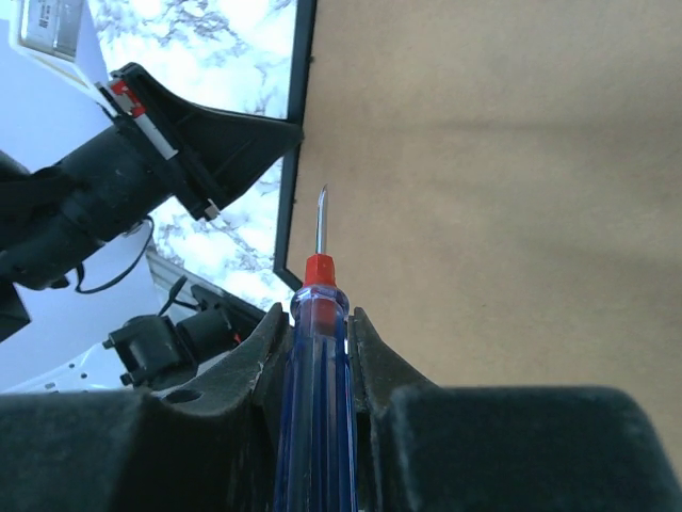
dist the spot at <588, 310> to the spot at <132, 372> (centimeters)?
44.4
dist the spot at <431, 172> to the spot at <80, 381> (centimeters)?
41.7
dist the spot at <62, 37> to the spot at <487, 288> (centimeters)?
26.4
